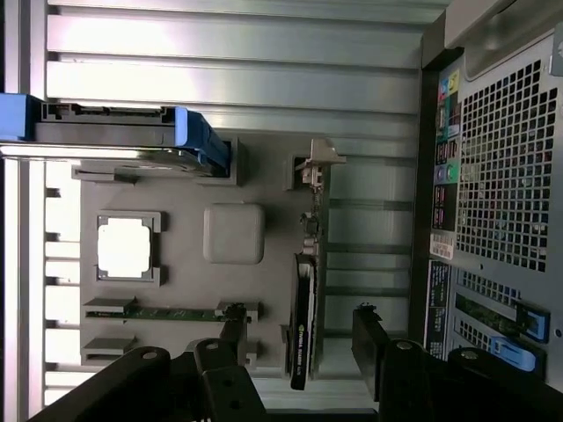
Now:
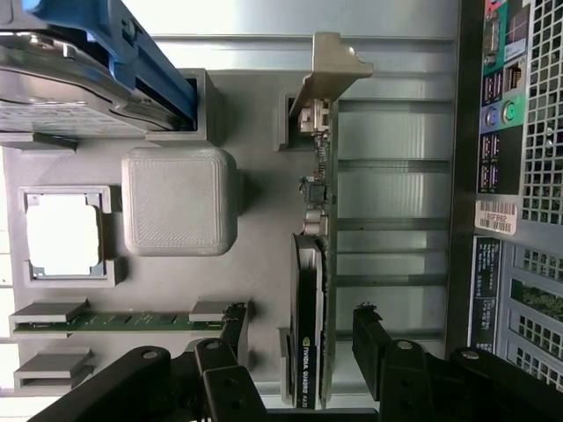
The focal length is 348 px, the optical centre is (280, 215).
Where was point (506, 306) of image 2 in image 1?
[452, 313]
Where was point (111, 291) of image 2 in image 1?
[155, 291]
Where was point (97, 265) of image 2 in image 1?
[147, 271]
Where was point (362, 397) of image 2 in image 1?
[343, 383]
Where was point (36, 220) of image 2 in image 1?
[106, 236]
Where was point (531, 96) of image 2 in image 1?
[462, 164]
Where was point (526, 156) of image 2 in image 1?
[459, 205]
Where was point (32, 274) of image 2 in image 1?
[98, 276]
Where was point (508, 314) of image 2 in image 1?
[453, 319]
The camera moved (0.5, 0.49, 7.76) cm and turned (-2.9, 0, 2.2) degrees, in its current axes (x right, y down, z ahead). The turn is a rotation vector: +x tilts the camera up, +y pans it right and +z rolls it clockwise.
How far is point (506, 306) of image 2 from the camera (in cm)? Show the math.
In image 1: (452, 313)
Lens distortion: small
With the camera's turn undone = (452, 313) rotated by (2.9, 0, -2.2) degrees = (453, 288)
Shift in x = 453 - 506 = -53 px
Pixels from centre = 453 - 280 = 173 px
Depth = (focal length * move right - pixels from centre * move ahead) / shift = (348 * 0.5 - 173 * 7.76) / (-53) = (174 - 1342.48) / (-53) = -1168.48 / (-53) = 22.0 cm
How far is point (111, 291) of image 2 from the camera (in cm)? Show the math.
In image 1: (155, 291)
Lens distortion: small
With the camera's turn undone = (155, 291) rotated by (2.9, 0, -2.2) degrees = (159, 277)
Shift in x = 159 - 111 = 48 px
Pixels from centre = 159 - 280 = -121 px
Depth = (focal length * move right - pixels from centre * move ahead) / shift = (348 * 0.5 - (-121) * 7.76) / 48 = (174 - (-938.96)) / 48 = 1112.96 / 48 = 23.2 cm
